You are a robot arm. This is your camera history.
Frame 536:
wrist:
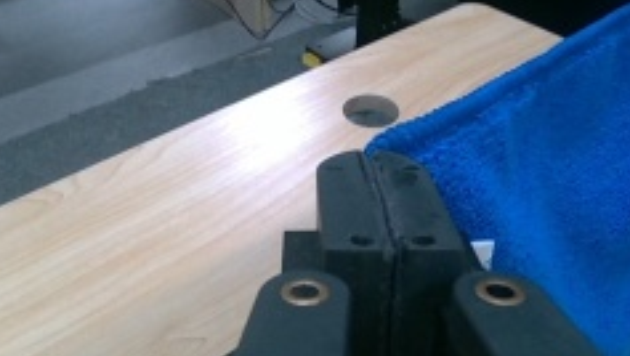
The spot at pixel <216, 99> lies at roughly 151.4 centimeters from the camera.
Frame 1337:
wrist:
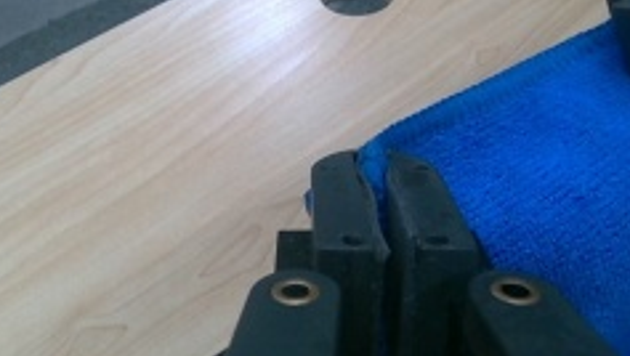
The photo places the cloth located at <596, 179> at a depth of 11.8 centimeters.
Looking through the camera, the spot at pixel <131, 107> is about 32.6 centimeters away.
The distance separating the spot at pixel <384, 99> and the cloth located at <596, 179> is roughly 20.8 centimeters.
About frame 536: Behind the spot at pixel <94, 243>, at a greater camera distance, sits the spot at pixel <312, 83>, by 14.7 centimeters.
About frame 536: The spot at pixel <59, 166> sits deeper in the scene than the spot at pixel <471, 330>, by 124.4 centimeters.
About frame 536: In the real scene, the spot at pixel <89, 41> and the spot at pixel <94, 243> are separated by 150.9 centimeters, point to point.
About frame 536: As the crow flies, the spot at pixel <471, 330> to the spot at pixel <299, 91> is 47.1 centimeters.
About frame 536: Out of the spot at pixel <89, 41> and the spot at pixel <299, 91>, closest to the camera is the spot at pixel <299, 91>.
